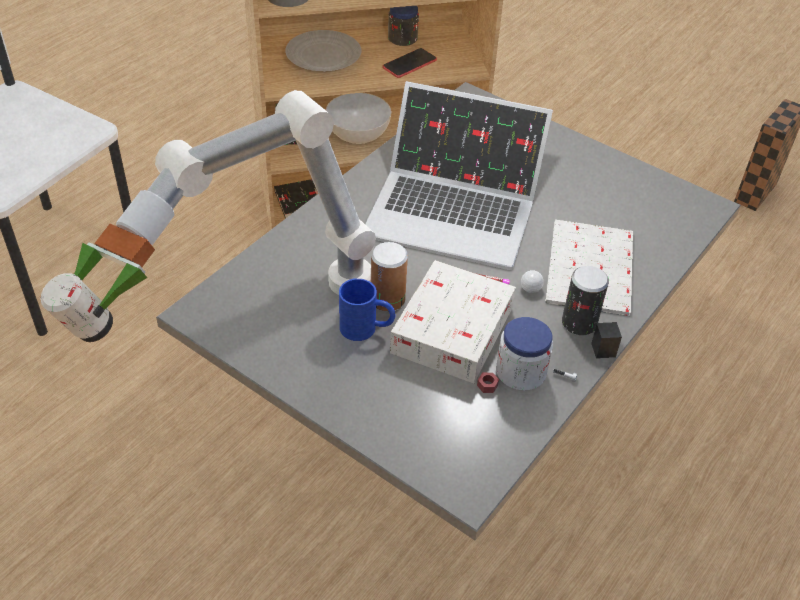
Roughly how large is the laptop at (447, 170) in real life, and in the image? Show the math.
True size ≈ 30.9 cm
Opposite edges: (392, 158), (534, 190)
Size in the image = √((534 - 392)² + (190 - 158)²) = 146 px
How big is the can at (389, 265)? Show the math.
True size ≈ 11.3 cm
Opposite edges: (389, 242), (389, 303)
Size in the image = 303 - 242 = 61 px
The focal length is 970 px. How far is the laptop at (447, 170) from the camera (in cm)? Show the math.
Distance from the camera = focal length · true size / size in the image = 970 · 30.9 / 146 = 205.3 cm
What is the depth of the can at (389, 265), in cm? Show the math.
Distance from the camera = focal length · true size / size in the image = 970 · 11.3 / 61 = 179.7 cm
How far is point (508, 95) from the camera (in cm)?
356.5
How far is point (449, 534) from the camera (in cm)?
229.8
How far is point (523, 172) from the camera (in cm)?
200.5
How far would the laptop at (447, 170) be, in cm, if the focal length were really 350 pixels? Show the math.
Distance from the camera = focal length · true size / size in the image = 350 · 30.9 / 146 = 74.1 cm
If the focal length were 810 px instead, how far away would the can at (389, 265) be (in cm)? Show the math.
Distance from the camera = focal length · true size / size in the image = 810 · 11.3 / 61 = 150.0 cm
